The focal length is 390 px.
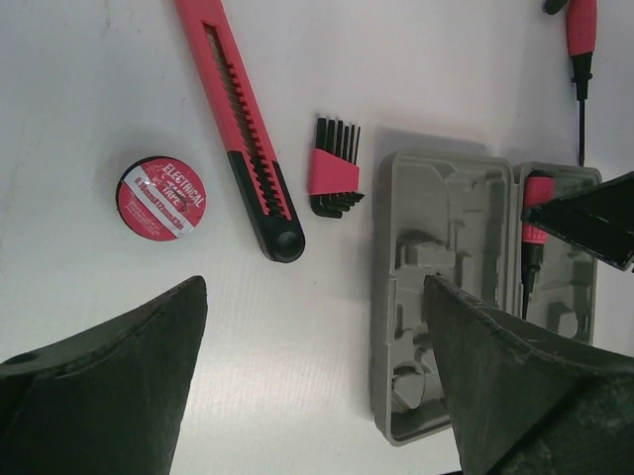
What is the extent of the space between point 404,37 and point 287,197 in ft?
0.495

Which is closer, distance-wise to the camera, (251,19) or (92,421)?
(92,421)

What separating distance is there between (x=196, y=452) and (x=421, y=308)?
0.169 meters

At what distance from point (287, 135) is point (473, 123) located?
164 millimetres

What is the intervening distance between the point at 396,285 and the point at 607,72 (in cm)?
34.9

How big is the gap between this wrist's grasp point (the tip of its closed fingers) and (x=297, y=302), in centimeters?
9.8

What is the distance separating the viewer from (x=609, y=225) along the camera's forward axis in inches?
10.23

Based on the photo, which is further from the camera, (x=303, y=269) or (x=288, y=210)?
(x=303, y=269)

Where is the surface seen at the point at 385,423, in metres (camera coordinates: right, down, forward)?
(0.045, 0.126, 0.261)

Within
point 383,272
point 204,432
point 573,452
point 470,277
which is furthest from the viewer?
point 470,277

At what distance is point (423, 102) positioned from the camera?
28.3 centimetres

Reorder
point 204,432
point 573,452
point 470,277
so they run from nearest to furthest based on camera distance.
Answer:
point 573,452
point 204,432
point 470,277

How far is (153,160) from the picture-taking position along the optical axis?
0.189 m

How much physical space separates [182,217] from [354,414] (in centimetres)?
18.0

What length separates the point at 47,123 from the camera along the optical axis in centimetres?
17.7

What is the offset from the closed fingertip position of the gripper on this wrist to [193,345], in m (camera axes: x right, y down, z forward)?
(-0.042, 0.019, -0.016)

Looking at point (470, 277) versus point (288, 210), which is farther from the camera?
point (470, 277)

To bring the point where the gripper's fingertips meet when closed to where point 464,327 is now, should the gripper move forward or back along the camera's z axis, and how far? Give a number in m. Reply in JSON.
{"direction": "back", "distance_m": 0.041}

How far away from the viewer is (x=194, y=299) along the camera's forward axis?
0.134 m

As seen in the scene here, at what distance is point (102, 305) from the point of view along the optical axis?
7.57 inches

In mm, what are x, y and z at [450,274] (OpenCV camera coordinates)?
(100, 28, 297)

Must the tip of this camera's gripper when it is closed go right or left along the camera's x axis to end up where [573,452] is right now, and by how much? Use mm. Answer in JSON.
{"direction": "right", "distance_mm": 46}

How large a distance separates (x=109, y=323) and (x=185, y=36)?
166 millimetres

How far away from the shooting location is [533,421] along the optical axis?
7.4cm

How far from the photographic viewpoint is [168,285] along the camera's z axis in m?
0.207

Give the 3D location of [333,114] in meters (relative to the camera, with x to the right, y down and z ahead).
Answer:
(0.009, -0.080, 0.247)

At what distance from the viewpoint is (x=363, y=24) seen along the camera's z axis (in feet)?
0.832
